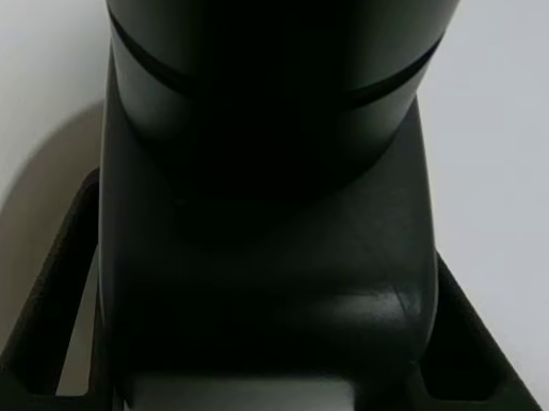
What distance separates the spot at column 376, row 373 from the camera?
Answer: Its depth is about 3.4 inches.
The spot at column 548, row 45 vs the spot at column 156, row 278, which is nearer the lens?
Answer: That would be the spot at column 156, row 278.
The spot at column 193, row 253 and the spot at column 458, row 54: which one is nearer to the camera?
Answer: The spot at column 193, row 253 sits closer.
How far apart, point to point, are the spot at column 458, row 54 and the spot at column 548, row 45?
Answer: Just about 1.4 inches.
Let me check the distance from the spot at column 376, row 373 to the spot at column 193, row 253.
Answer: I get 1.0 inches.
How far apart are the spot at column 380, row 200 and the spot at column 156, row 278 in real space, point to point?
Answer: 1.1 inches
Can you tell how far the spot at column 380, row 200 is from the camera?
Answer: The depth is 3.4 inches.
